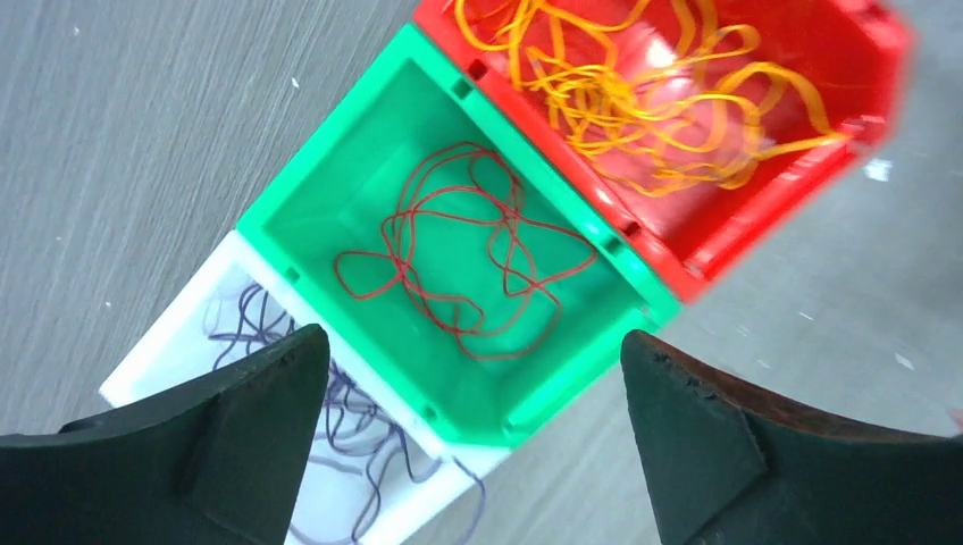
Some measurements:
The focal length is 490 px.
If the green plastic bin seen at <412, 110> stays put, which way does the red plastic bin seen at <840, 40> go to reach it, right or left?
(1) right (2) left
Answer: 2
Quick check: is the green plastic bin seen at <412, 110> too wide for fingers that open to 0.15 m?
(1) Yes (2) No
Answer: 2
